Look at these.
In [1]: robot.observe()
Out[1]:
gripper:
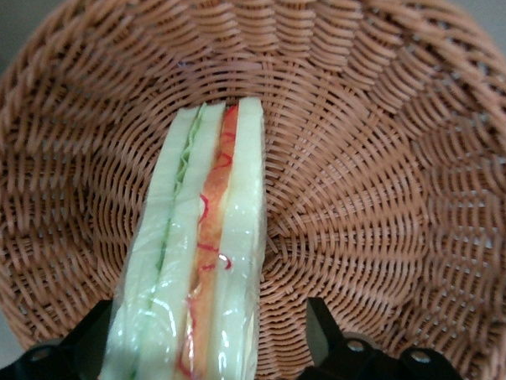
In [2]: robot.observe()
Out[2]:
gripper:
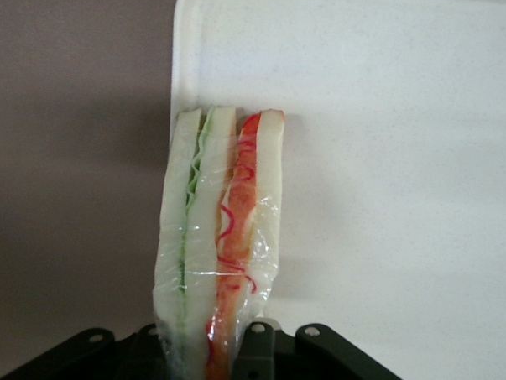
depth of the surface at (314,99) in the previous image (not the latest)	7.1 inches
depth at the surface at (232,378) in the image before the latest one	4.4 inches
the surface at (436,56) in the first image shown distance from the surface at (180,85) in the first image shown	5.1 inches
